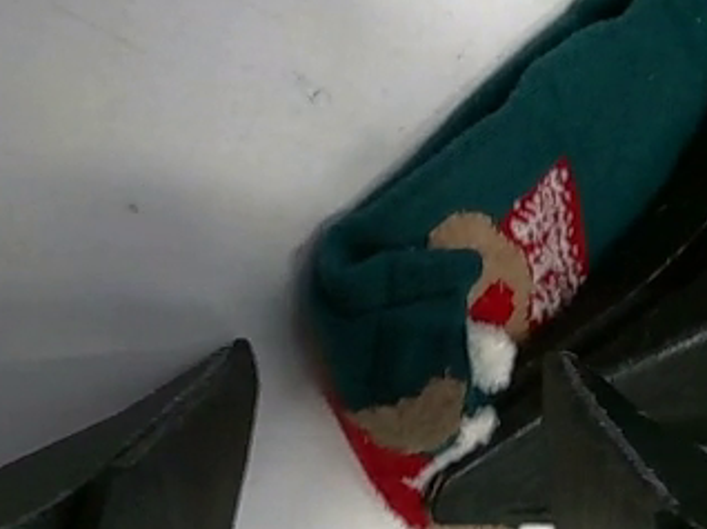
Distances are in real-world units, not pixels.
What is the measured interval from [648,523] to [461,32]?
0.11 metres

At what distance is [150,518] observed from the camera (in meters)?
0.10

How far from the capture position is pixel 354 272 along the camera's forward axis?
0.15 meters

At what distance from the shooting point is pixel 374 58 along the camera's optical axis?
14.9 centimetres

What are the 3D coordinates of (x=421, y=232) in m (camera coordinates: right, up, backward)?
(0.013, 0.006, -0.163)

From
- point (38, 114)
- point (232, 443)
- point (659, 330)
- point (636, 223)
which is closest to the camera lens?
point (38, 114)

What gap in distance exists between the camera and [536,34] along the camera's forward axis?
0.580 ft

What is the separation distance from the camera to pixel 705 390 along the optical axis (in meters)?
0.18

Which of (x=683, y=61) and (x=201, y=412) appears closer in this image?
(x=201, y=412)

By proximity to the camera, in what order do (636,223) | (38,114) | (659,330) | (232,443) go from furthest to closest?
(636,223) → (659,330) → (232,443) → (38,114)

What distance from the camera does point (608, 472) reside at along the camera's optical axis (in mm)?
94

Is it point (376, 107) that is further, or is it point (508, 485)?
point (508, 485)

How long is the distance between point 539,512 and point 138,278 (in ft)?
0.34

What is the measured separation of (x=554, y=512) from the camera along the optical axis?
127 mm

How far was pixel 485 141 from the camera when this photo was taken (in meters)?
0.17

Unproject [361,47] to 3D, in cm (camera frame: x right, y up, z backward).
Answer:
(0.1, 3.6, -14.6)

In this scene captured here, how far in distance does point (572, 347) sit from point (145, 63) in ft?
0.36

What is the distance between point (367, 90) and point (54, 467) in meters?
0.08

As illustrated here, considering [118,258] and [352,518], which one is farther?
[352,518]

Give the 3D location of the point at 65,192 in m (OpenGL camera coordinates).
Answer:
(-0.039, 0.010, -0.121)

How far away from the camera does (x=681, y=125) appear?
0.663 ft

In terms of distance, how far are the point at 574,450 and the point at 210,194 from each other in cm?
6.7
